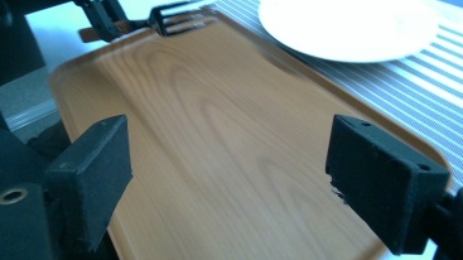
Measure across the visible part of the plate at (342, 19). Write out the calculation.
Actual span ≈ 21.2 cm
Edge pixels: (260, 20), (437, 20)
Span in the image = 437 - 260 = 177 px
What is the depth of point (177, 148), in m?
0.273
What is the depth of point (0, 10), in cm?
35.8
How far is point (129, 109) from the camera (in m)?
0.314
